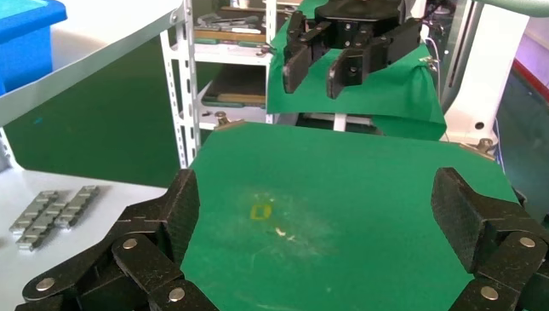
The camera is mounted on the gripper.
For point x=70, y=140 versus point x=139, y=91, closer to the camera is point x=70, y=140.
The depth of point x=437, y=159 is 0.77 m.
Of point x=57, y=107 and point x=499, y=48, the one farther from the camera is point x=57, y=107.
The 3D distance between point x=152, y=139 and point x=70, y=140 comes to 0.53 m.
